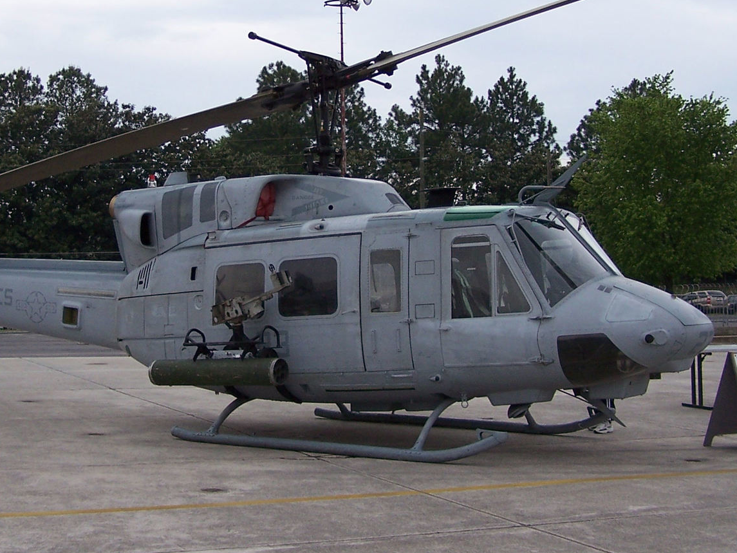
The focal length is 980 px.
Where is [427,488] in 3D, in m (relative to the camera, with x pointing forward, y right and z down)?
(8.15, 0.47, 1.73)

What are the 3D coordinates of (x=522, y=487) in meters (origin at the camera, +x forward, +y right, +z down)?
(8.24, 1.25, 1.72)

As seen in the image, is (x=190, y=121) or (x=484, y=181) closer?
(x=190, y=121)

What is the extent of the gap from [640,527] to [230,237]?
17.8ft

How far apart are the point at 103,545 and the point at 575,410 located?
29.8 feet

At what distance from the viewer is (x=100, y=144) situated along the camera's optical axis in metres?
9.98

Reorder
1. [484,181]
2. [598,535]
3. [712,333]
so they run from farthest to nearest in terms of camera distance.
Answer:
[484,181]
[712,333]
[598,535]

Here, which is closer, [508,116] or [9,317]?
[9,317]

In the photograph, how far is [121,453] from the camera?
974 centimetres

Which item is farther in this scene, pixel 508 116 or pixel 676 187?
pixel 508 116

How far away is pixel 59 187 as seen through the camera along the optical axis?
43.3m

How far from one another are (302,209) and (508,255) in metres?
2.54

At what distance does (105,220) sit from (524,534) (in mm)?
38722

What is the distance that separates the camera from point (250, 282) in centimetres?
1034

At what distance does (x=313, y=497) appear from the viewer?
7715 mm

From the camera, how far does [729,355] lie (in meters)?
10.7

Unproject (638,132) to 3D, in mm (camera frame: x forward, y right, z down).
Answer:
(38022, 10328, -5530)

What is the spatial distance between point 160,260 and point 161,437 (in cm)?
200

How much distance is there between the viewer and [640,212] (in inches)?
1485

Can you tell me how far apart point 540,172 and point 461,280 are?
46712 millimetres

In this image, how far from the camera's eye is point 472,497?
25.6 feet

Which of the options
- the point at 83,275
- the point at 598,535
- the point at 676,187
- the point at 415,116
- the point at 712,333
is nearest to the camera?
the point at 598,535

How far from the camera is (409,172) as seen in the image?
56293 mm
